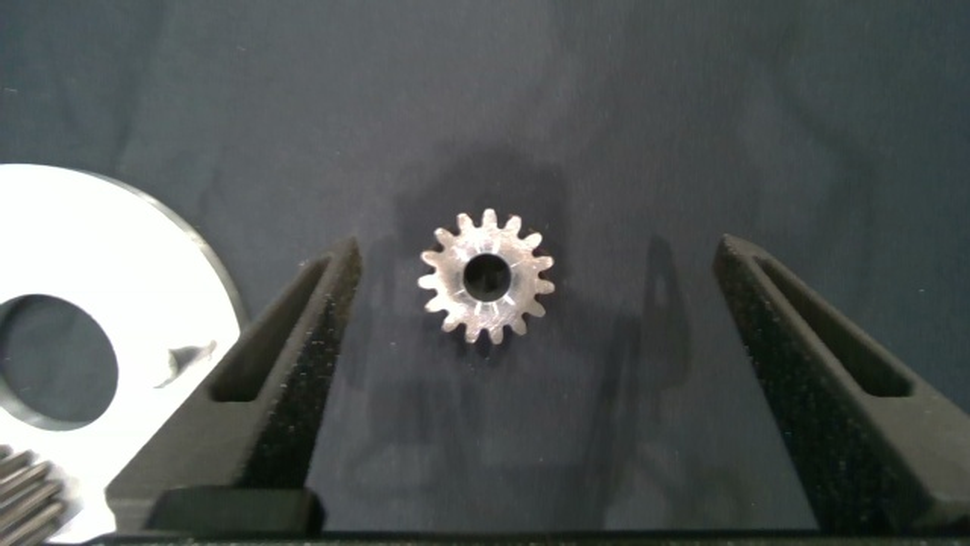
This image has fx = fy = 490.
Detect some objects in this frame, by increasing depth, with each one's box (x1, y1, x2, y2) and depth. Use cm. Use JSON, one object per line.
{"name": "silver metal gear", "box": [418, 209, 555, 344], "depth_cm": 16.2}
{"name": "white ring plate", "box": [0, 165, 244, 543], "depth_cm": 17.0}

